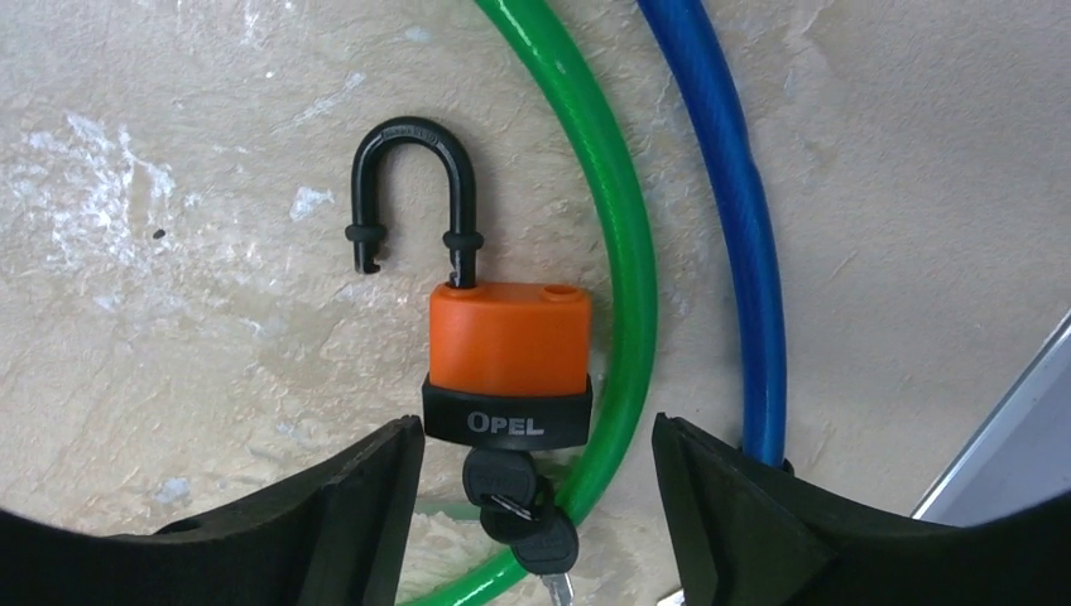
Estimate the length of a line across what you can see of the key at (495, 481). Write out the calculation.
Real span ≈ 2.2 cm
Edges: (463, 478), (537, 486)
Span in the image = sqrt((537 - 463)^2 + (486 - 478)^2) = 74 px
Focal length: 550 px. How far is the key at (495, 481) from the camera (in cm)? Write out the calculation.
Depth = focal length * real span / span in the image = 550 * 2.2 / 74 = 16.4 cm
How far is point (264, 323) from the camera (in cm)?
16.2
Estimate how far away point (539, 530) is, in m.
0.170
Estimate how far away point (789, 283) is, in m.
0.159
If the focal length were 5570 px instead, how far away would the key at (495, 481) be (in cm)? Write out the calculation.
Depth = focal length * real span / span in the image = 5570 * 2.2 / 74 = 165.6 cm
